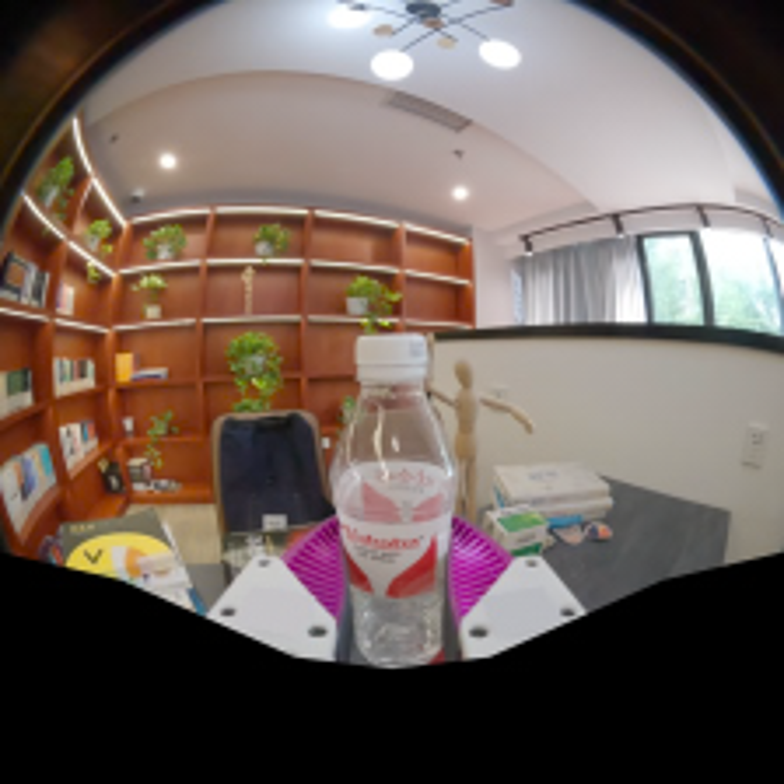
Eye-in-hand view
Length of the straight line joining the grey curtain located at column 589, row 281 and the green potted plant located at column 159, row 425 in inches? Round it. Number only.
150
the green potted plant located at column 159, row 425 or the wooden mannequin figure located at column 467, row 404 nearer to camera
wooden mannequin figure
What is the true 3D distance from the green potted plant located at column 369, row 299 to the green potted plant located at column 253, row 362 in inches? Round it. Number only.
39
